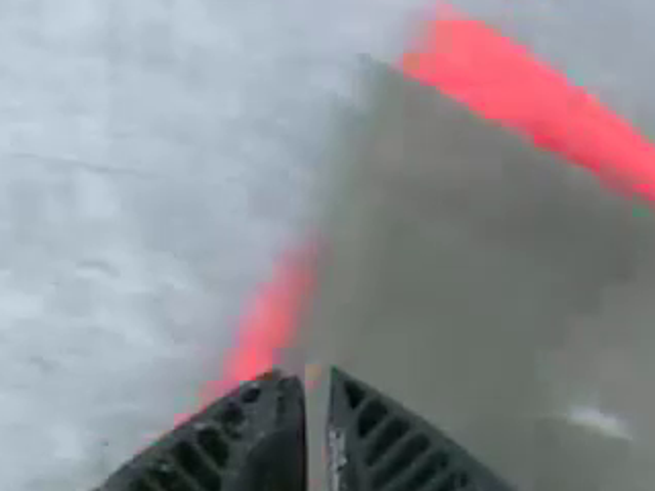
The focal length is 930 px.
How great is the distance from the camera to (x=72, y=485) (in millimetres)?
259

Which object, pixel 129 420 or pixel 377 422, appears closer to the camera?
pixel 377 422

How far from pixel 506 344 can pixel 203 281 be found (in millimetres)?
90

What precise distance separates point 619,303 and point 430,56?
0.296 feet

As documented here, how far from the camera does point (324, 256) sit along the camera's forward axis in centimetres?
26.3

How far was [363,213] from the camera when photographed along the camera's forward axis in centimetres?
26.3

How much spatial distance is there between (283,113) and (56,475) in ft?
0.392

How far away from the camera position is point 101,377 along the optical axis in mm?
257

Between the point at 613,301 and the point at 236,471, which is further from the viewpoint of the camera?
the point at 613,301

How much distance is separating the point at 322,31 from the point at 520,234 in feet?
0.262

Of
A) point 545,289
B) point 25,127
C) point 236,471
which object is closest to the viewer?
point 236,471

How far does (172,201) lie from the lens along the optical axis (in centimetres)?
25.4

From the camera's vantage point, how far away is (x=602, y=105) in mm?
272

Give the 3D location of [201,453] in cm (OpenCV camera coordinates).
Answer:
(-1.6, 2.6, 11.5)

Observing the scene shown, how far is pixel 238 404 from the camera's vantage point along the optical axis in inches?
5.03

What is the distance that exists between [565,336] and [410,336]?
4.6cm

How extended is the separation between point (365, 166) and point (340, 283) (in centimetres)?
3.4

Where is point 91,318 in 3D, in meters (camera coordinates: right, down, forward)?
(-0.065, 0.020, 0.254)

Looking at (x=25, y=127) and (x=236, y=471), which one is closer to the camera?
(x=236, y=471)

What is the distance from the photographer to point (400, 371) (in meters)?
0.266

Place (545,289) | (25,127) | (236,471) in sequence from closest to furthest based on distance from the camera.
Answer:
(236,471) < (25,127) < (545,289)

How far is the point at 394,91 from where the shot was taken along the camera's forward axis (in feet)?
0.855

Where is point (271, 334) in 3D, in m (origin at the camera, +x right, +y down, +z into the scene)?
(-0.016, 0.025, 0.263)
